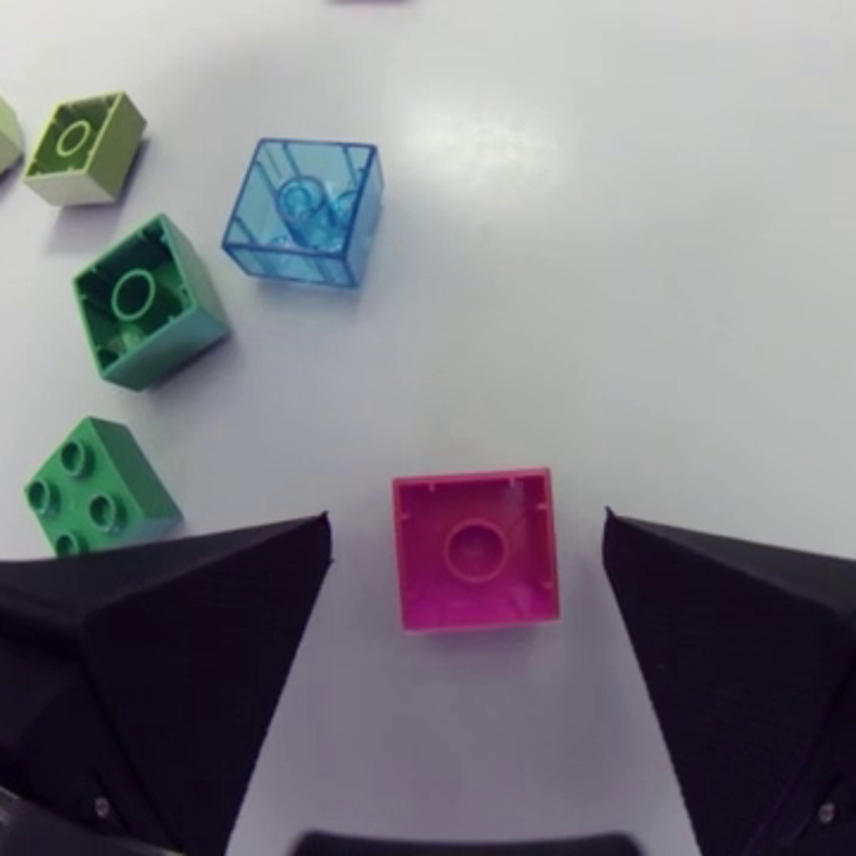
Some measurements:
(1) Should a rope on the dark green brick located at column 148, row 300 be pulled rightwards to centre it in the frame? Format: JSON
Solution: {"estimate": "yes"}
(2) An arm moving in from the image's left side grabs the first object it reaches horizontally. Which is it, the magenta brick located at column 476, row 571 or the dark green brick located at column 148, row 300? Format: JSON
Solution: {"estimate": "the dark green brick"}
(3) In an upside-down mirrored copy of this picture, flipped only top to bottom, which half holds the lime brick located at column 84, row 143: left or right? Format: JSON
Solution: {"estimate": "left"}
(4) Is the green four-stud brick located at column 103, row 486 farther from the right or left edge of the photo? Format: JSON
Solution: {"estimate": "right"}
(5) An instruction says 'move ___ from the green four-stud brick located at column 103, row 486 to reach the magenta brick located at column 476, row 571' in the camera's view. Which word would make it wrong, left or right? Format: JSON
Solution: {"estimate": "left"}
